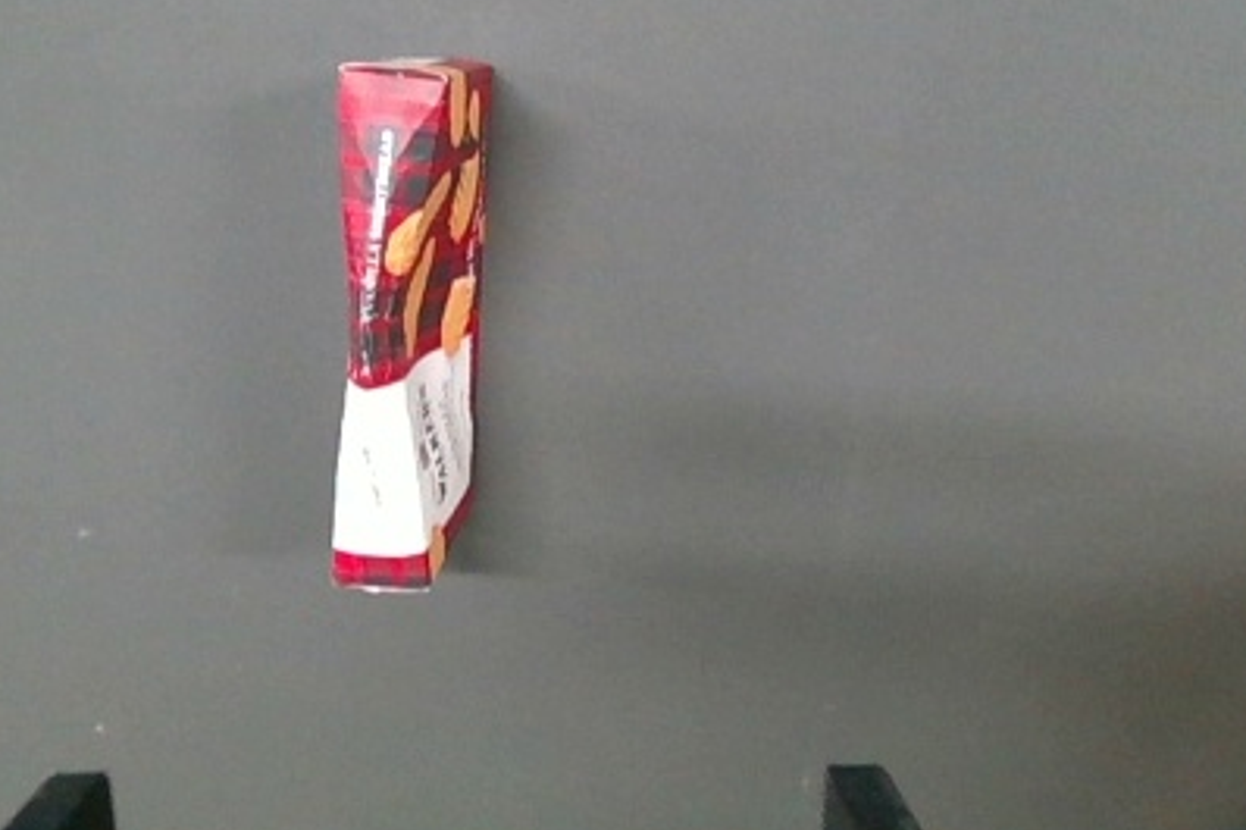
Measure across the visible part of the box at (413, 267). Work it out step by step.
Actual size: about 20.8 cm
Endpoints: (409, 588), (416, 61)
Size in pixels = sqrt((416 - 409)^2 + (588 - 61)^2) = 527 px
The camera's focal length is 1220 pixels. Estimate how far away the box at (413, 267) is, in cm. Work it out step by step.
Depth = focal length * actual size / size in pixels = 1220 * 20.8 / 527 = 48.2 cm
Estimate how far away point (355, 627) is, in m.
0.622
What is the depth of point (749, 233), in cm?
55.4
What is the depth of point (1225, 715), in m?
0.595
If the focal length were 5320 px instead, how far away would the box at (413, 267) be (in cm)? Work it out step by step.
Depth = focal length * actual size / size in pixels = 5320 * 20.8 / 527 = 210.0 cm
